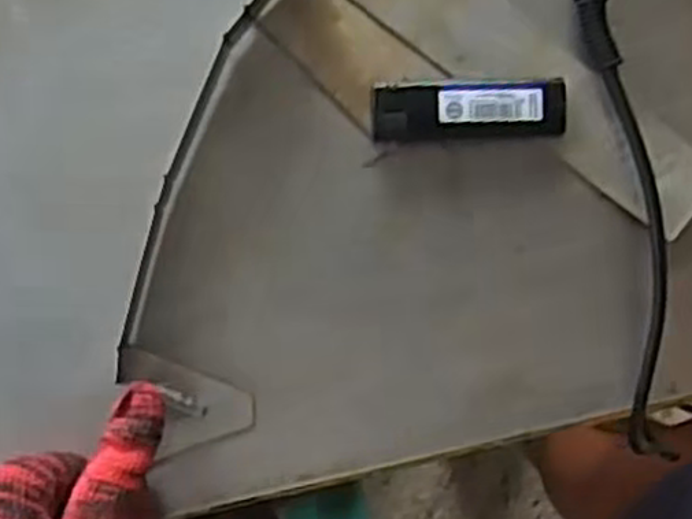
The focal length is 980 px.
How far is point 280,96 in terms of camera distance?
413 mm

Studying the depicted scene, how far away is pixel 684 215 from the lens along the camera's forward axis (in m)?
0.41

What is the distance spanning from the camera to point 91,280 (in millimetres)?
410

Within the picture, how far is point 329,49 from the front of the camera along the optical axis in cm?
41.4

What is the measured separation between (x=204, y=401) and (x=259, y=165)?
0.330ft

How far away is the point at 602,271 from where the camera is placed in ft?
1.38

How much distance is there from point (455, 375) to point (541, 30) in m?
0.15

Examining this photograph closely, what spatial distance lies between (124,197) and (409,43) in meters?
0.13

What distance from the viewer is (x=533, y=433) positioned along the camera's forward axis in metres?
0.42

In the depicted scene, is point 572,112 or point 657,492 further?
point 657,492

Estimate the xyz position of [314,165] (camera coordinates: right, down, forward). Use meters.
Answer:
(-0.013, -0.038, 0.413)

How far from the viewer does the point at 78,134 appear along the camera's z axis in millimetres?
408

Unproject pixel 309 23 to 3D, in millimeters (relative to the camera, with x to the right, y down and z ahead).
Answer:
(-14, -93, 414)

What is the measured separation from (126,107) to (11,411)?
0.13 meters

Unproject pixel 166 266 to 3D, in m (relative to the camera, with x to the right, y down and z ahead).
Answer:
(-0.073, 0.004, 0.409)

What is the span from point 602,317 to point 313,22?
172 millimetres

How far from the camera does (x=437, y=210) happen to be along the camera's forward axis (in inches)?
16.33

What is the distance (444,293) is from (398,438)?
0.07 meters

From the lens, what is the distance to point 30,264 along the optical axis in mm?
407

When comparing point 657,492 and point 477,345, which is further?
point 657,492
